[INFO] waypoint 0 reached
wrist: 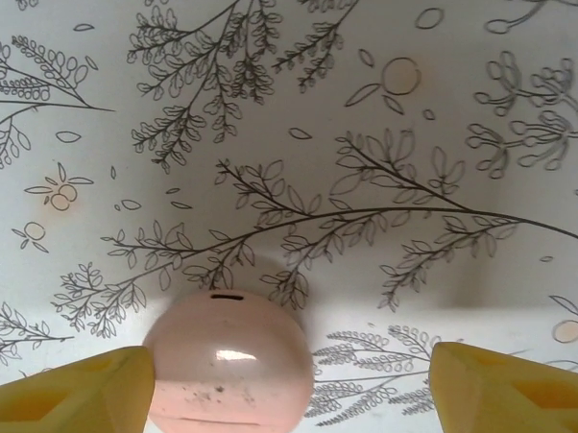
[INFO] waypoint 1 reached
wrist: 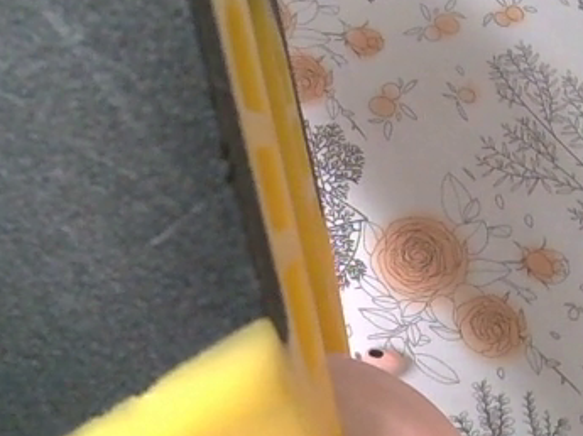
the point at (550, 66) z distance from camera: 0.334 meters
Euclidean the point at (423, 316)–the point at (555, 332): 0.057 meters
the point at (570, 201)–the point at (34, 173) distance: 0.302 meters
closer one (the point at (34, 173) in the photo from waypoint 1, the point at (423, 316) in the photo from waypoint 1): The point at (34, 173) in the photo from waypoint 1
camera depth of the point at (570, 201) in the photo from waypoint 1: 0.306 meters
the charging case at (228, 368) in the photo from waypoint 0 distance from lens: 0.096 meters
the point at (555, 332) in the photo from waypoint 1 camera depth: 0.282 meters
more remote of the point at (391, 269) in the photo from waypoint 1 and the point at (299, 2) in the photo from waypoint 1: The point at (299, 2) in the photo from waypoint 1
